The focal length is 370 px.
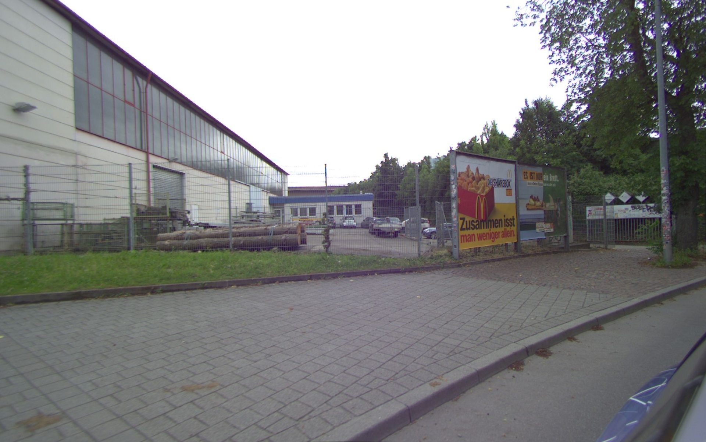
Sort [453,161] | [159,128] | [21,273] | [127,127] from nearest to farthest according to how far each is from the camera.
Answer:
[21,273], [453,161], [127,127], [159,128]

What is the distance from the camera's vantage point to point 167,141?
21839mm

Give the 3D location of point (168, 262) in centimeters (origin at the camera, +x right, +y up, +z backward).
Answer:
(-387, -95, -788)

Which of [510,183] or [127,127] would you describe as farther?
[127,127]

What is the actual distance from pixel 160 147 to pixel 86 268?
631 inches

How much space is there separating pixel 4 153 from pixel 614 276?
56.8 ft

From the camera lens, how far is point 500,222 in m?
11.5

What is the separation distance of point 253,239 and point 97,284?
4275 millimetres

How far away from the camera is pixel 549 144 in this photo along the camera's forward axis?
99.1 ft

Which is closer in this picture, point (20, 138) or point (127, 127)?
point (20, 138)

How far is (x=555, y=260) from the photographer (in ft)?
35.3

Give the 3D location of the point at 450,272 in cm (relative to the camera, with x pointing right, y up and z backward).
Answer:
(240, -126, -855)

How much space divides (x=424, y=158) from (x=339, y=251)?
2185 inches

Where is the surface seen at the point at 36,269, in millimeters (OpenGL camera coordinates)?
(-5658, -922, -6616)

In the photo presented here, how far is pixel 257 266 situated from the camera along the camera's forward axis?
25.6 ft

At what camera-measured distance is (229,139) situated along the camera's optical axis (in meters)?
33.6

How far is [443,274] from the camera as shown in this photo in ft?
26.9

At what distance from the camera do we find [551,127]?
3173 centimetres

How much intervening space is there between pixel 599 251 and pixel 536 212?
3455mm

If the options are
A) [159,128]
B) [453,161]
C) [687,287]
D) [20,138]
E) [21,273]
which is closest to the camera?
[21,273]

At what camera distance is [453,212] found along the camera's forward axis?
33.0ft

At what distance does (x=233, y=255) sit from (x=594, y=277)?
27.0 ft

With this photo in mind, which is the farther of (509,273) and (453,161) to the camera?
(453,161)
